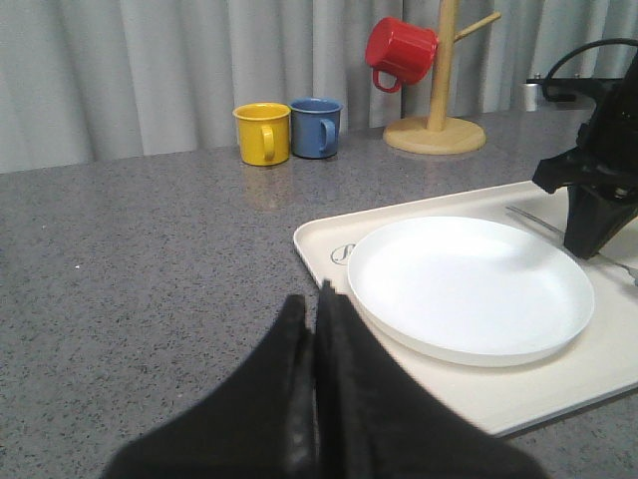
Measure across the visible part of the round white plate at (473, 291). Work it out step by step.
Real size: about 17.6 cm
Edges: (348, 274), (592, 309)
Size in the image = sqrt((592 - 348)^2 + (309 - 274)^2) = 246 px
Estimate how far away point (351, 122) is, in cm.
80.8
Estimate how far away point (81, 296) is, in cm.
40.5
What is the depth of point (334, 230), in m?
0.489
